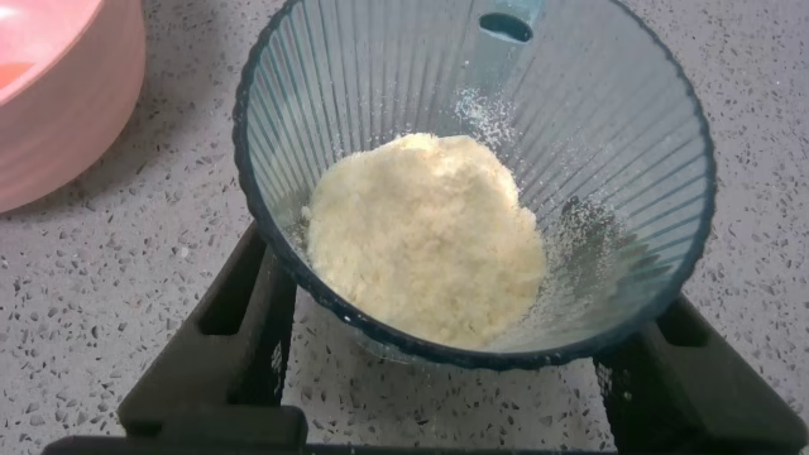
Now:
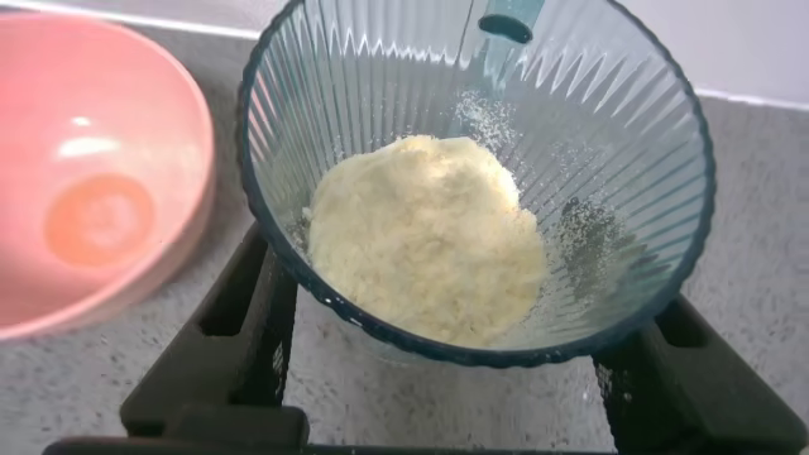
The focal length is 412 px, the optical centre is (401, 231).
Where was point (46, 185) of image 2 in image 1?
out of view
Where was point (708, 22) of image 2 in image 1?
out of view
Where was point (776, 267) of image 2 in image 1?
out of view
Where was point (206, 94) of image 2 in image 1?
out of view
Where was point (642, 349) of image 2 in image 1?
on the gripper
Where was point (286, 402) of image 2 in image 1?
hidden
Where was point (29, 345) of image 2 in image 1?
out of view
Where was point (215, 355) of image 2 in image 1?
on the gripper
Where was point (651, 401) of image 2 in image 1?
on the gripper
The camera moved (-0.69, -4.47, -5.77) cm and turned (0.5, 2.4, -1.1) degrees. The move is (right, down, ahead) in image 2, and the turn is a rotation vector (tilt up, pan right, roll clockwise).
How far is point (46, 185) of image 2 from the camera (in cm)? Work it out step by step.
Match in image 1: out of view, so can't triangulate
Depth by eye ≈ 22.1 cm
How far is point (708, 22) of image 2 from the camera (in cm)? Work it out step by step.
Match in image 1: out of view, so can't triangulate
Depth by eye ≈ 28.1 cm
